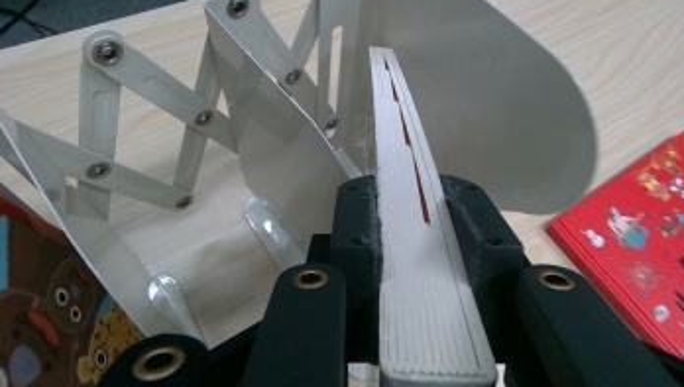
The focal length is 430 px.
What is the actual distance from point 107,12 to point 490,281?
1.514 metres

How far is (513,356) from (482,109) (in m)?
0.118

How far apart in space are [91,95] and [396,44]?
0.127m

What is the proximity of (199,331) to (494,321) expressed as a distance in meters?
0.210

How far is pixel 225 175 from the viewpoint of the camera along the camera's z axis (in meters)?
0.301

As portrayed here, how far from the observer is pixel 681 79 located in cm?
39.2

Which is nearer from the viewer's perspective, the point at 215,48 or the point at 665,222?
the point at 215,48

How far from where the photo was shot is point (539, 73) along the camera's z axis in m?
0.139

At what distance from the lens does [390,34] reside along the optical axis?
0.644 feet

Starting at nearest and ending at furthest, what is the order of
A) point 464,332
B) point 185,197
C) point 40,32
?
point 464,332
point 185,197
point 40,32

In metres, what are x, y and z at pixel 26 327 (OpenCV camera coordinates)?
(-0.101, 0.043, 0.145)

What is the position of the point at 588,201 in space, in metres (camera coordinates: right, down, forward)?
(0.180, 0.006, 0.299)

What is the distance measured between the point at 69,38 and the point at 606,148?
1.476 ft

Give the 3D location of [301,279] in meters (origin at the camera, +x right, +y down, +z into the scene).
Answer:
(-0.007, 0.015, 0.074)

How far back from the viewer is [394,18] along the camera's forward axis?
0.188 metres

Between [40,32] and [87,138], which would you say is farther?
[40,32]

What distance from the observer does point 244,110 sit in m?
0.192

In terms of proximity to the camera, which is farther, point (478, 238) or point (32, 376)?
point (32, 376)

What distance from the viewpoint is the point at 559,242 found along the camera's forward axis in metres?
0.289

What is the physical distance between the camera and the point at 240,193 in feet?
0.968

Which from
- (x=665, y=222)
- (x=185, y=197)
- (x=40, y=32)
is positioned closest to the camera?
(x=185, y=197)

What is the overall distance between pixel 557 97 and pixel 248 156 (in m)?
0.154

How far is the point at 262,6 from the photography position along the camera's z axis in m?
0.392
